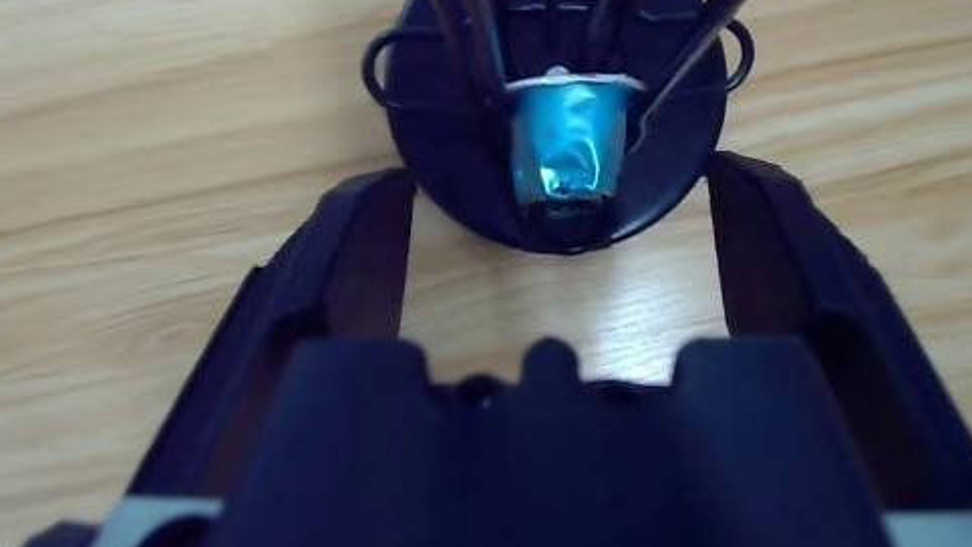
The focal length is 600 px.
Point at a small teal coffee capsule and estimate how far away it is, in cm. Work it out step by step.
Location: (568, 115)
Endpoints: (563, 208), (576, 75)
Apparent size = √((576 − 563)² + (208 − 75)²) = 134 px
Physical size ≈ 3.5 cm
Distance = focal length × physical size ÷ apparent size = 600 × 3.5 ÷ 134 = 15.7 cm
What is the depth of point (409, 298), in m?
0.190
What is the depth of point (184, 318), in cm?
18.7
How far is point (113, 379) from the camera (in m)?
0.184
